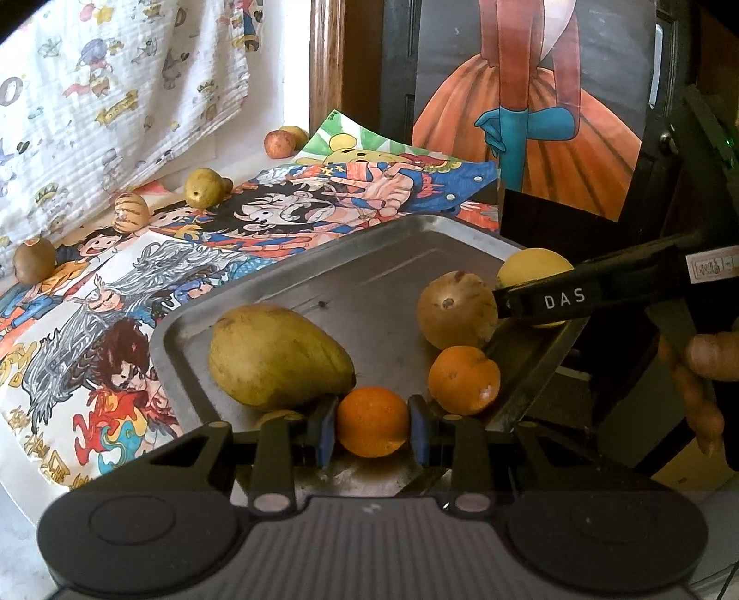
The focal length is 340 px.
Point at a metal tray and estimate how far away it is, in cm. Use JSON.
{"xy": [358, 286], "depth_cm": 26.7}
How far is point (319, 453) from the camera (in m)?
0.100
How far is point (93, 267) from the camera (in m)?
0.283
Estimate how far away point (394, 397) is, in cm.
14.3
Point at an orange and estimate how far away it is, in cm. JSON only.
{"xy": [373, 422], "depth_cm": 13.4}
